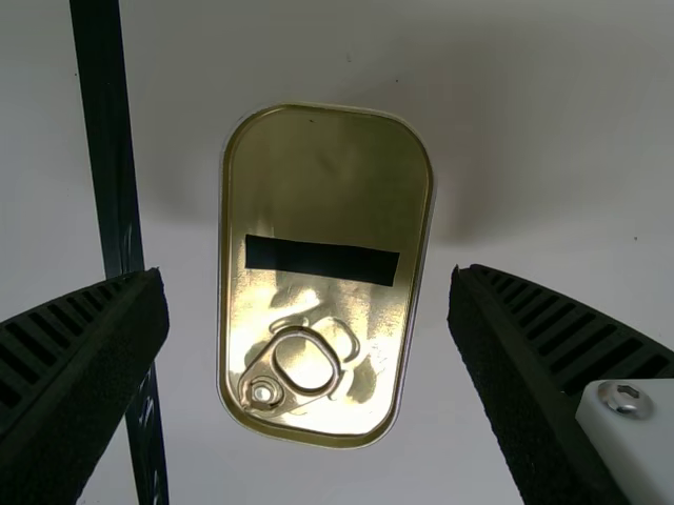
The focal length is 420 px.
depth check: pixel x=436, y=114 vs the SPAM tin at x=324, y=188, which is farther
Pixel x=436, y=114.
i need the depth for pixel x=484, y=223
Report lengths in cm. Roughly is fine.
Approx. 16 cm.
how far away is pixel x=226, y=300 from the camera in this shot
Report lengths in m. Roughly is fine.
Approx. 0.12 m.
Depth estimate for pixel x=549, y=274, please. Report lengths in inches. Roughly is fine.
Approx. 6 in.
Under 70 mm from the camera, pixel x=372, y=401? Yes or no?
No.
